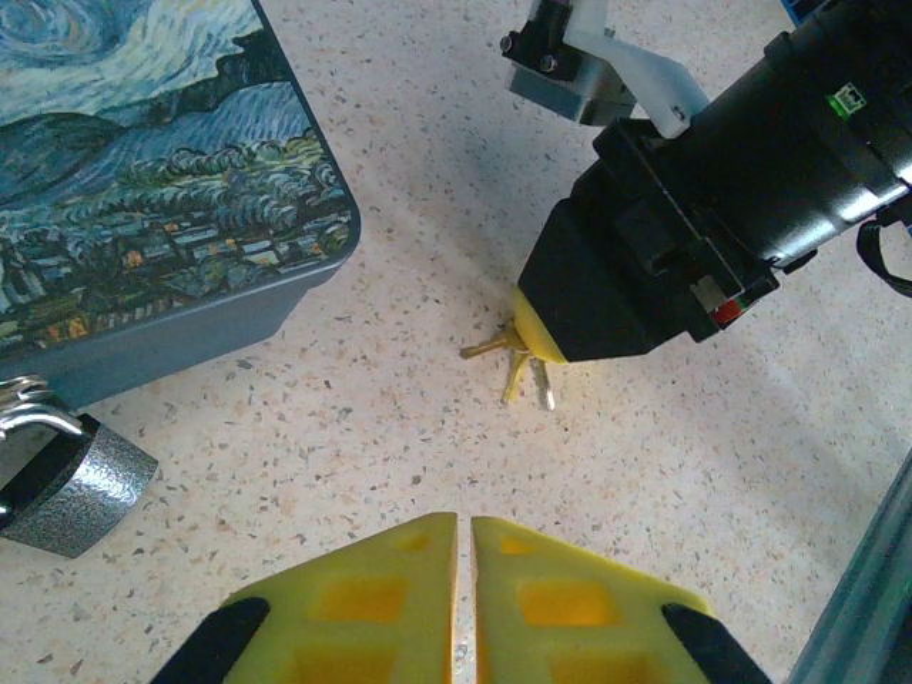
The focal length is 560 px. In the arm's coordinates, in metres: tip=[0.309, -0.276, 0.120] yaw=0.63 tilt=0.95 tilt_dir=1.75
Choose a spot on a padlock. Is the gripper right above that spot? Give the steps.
Padlock: pixel (79, 486)
Where the gripper would land: (297, 542)
Gap right in the image ~ -0.062 m
Gap up in the image ~ 0.013 m
Image right, in the arm's axes = (cos(yaw), sin(yaw)) = (cos(0.63), sin(0.63)) = (0.808, 0.589)
Image up, in the arm's axes = (-sin(yaw), cos(yaw)) = (-0.589, 0.808)
Move = gap right * image right + gap up * image up = -0.062 * (0.808, 0.589) + 0.013 * (-0.589, 0.808) = (-0.058, -0.026) m
New position = tip + move = (0.309, -0.276) + (-0.058, -0.026) = (0.251, -0.302) m
Distance to move = sqrt((-0.058)**2 + (-0.026)**2) = 0.064 m
Lined up (within 0.02 m)? 0.064 >= 0.02, so no
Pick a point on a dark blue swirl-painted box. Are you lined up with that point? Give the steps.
Dark blue swirl-painted box: pixel (158, 187)
Where the gripper would land: (297, 542)
Gap right in the image ~ -0.056 m
Gap up in the image ~ 0.071 m
Image right, in the arm's axes = (cos(yaw), sin(yaw)) = (cos(0.63), sin(0.63)) = (0.808, 0.589)
Image up, in the arm's axes = (-sin(yaw), cos(yaw)) = (-0.589, 0.808)
Move = gap right * image right + gap up * image up = -0.056 * (0.808, 0.589) + 0.071 * (-0.589, 0.808) = (-0.087, 0.024) m
New position = tip + move = (0.309, -0.276) + (-0.087, 0.024) = (0.222, -0.252) m
Distance to move = sqrt((-0.087)**2 + 0.024**2) = 0.090 m
Lined up (within 0.02 m)? 0.090 >= 0.02, so no
